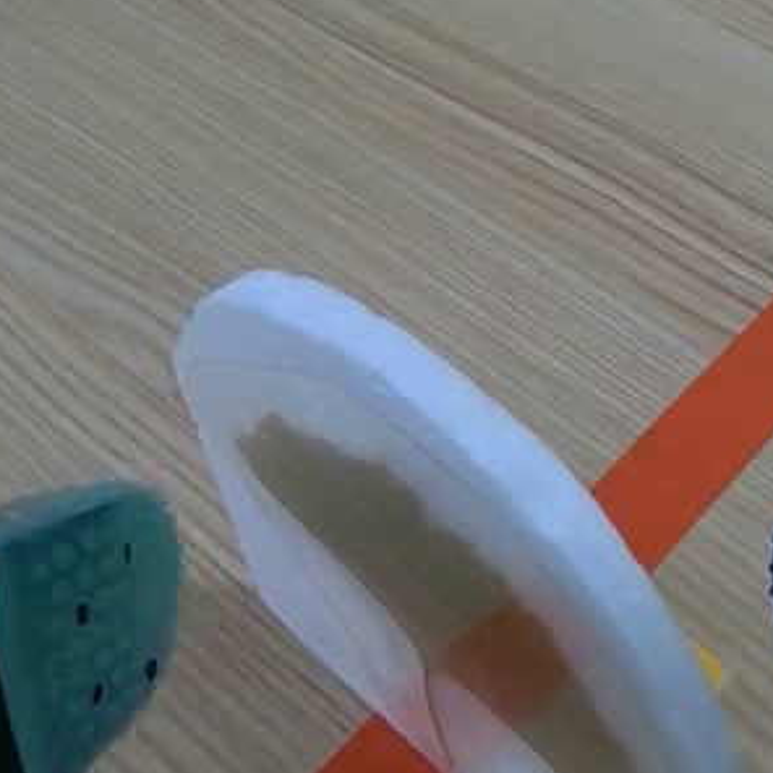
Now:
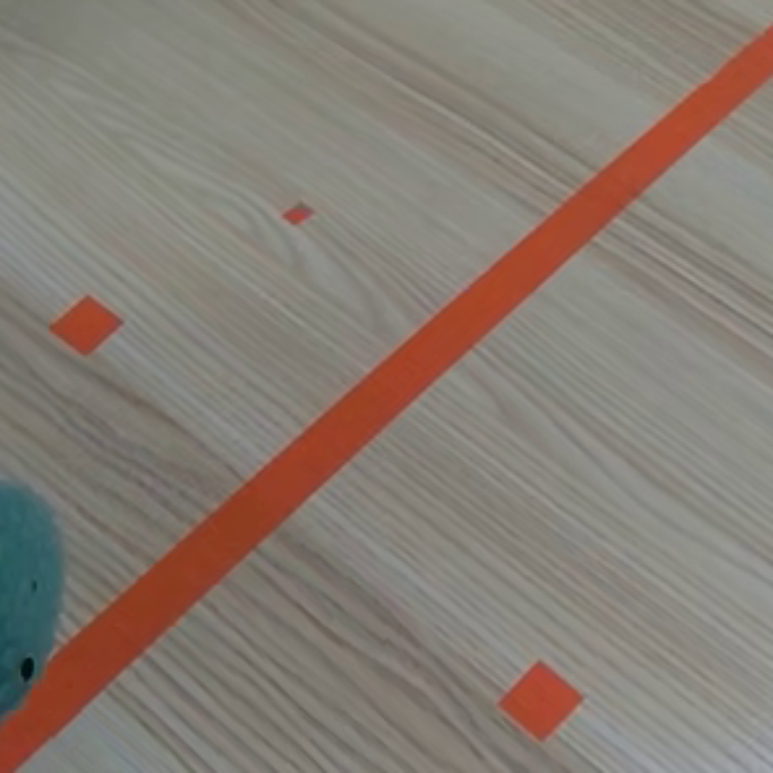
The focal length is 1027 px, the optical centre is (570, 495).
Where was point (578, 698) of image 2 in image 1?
out of view
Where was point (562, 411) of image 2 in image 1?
out of view
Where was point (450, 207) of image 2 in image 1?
[546, 326]
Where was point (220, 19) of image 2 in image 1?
[151, 12]
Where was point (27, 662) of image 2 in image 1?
on the gripper
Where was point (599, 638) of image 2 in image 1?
out of view
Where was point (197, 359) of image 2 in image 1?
hidden
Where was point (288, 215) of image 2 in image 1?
hidden
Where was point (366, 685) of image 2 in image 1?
out of view
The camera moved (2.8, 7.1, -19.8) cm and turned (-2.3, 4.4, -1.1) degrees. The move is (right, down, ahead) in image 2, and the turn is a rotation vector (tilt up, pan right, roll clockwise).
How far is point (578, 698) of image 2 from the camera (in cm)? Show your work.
In image 1: out of view, so can't triangulate
Depth by eye ~ 32.2 cm
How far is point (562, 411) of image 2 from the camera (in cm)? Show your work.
In image 1: out of view, so can't triangulate
Depth by eye ~ 37.1 cm
